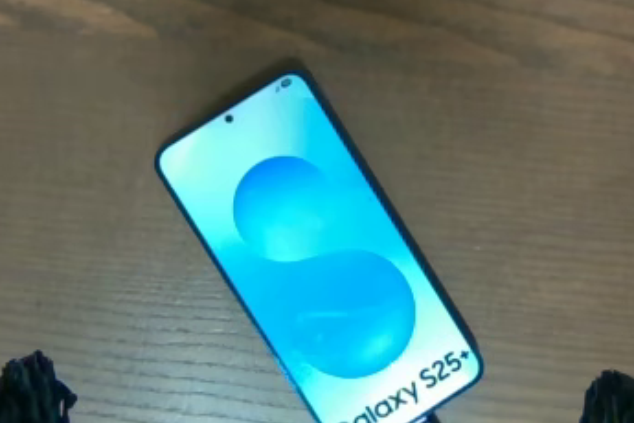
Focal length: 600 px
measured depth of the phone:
9.9 inches
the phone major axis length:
6.1 inches
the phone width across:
2.9 inches
